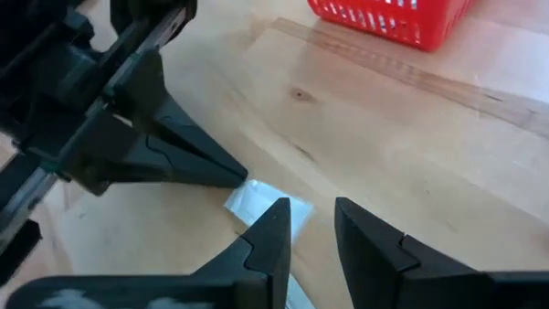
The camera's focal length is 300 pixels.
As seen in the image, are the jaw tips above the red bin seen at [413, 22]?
no
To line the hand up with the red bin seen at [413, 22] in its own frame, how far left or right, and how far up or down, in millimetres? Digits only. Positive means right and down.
(51, -70)
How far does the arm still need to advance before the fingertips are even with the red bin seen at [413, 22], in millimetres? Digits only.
69
